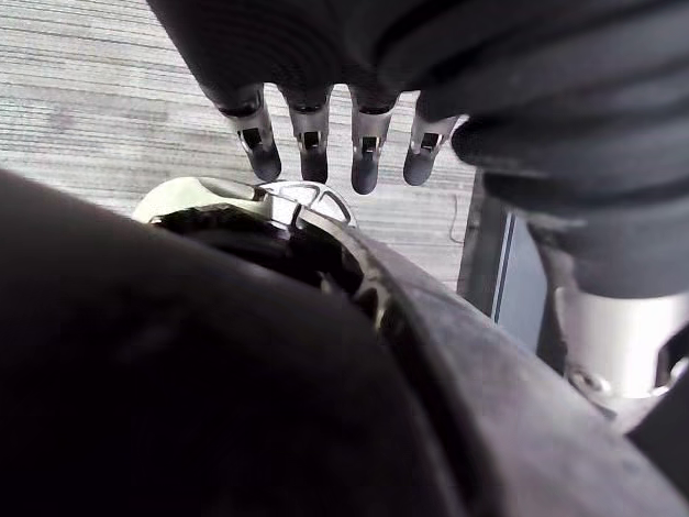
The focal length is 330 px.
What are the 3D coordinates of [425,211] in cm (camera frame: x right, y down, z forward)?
(16.4, -9.4, 67.8)

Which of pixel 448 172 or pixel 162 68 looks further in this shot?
pixel 448 172

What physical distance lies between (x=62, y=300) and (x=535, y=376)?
9.6cm

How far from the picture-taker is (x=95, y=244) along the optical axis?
2.29 inches

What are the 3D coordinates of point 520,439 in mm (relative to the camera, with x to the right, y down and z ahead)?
(31, 32, 59)

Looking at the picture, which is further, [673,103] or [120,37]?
[120,37]

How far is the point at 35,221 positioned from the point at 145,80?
1.948 ft

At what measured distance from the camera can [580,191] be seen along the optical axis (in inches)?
2.46

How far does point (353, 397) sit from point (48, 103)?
2.219ft

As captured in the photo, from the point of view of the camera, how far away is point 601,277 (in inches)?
2.86

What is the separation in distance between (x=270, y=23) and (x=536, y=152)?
0.056 meters

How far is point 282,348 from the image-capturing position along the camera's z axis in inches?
2.57

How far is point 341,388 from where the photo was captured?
0.062 meters

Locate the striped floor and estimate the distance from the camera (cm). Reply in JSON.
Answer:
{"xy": [101, 81], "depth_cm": 52.1}

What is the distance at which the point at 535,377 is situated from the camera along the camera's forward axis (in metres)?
0.076

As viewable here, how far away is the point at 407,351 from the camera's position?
72 millimetres

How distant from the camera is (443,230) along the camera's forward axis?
27.38 inches

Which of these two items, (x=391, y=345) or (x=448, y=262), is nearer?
(x=391, y=345)
